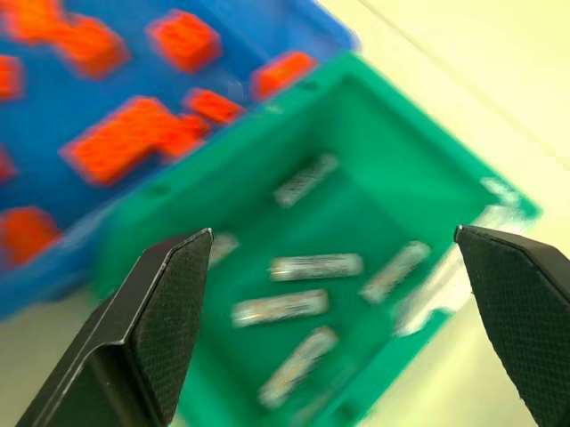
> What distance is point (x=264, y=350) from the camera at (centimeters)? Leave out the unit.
19.1
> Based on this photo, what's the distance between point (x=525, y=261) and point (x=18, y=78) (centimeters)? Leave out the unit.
29.4
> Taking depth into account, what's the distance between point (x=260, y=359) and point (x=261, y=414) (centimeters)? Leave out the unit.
2.6
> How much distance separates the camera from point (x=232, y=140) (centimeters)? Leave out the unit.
15.5
